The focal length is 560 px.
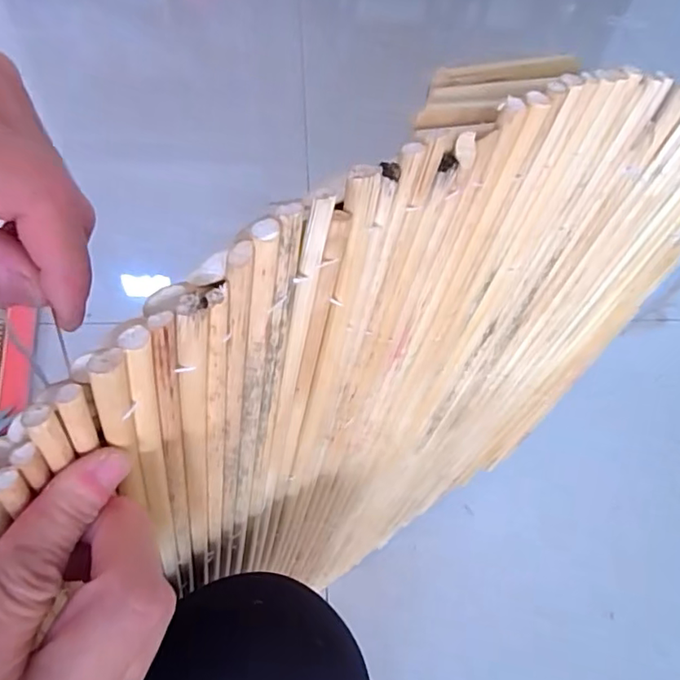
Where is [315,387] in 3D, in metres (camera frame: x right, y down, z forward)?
(-0.010, 0.020, 0.217)

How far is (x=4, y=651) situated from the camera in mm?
122

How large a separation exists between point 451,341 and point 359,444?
7.6cm

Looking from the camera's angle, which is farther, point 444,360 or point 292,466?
point 444,360

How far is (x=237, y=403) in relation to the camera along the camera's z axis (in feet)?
0.628

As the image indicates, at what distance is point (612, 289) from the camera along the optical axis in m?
0.379

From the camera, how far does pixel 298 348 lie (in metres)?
0.190

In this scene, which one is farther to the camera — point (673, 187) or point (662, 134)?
point (673, 187)

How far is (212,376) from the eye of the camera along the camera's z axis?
0.554ft

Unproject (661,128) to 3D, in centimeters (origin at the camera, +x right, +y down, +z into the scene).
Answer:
(12.8, -8.1, 24.5)

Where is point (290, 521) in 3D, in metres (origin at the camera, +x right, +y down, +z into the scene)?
(-0.030, 0.110, 0.324)

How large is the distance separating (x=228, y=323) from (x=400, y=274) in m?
0.068

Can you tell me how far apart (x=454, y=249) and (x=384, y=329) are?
3.9 cm

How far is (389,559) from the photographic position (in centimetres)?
67.4

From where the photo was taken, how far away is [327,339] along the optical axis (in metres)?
0.196

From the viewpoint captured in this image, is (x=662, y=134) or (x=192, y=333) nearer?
(x=192, y=333)

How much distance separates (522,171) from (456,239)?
0.029 m

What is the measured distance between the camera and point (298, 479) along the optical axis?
10.95 inches

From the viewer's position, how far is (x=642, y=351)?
3.008 ft

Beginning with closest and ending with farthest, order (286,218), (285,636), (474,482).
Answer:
1. (286,218)
2. (285,636)
3. (474,482)

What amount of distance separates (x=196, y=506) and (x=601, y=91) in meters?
0.205

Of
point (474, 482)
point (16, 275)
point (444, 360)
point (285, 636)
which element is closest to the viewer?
point (16, 275)

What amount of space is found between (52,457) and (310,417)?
0.108 m
